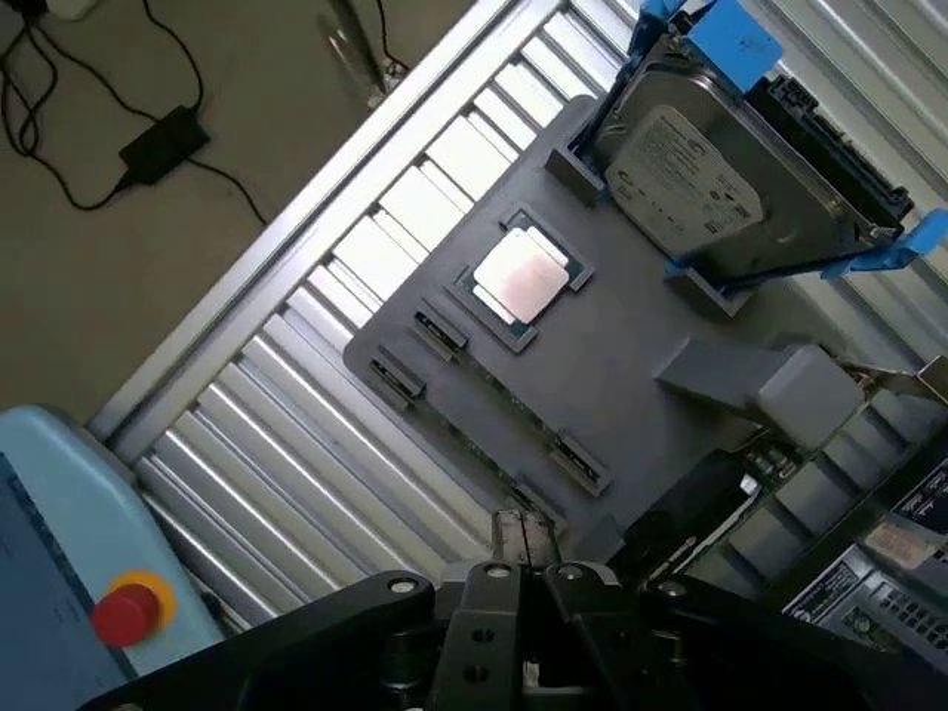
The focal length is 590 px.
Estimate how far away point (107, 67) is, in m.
1.170
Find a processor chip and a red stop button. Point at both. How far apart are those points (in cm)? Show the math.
Processor chip: pixel (522, 273), depth ≈ 32.0 cm
Red stop button: pixel (126, 615), depth ≈ 29.6 cm
Offset across the image ≈ 27.2 cm
Depth offset = 32.0 - 29.6 = 2.4 cm
Straight-line distance = sqrt(offset across the image^2 + depth offset^2) = sqrt(27.2^2 + 2.4^2) = 27.3 cm
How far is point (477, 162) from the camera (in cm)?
33.8
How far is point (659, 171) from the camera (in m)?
0.253
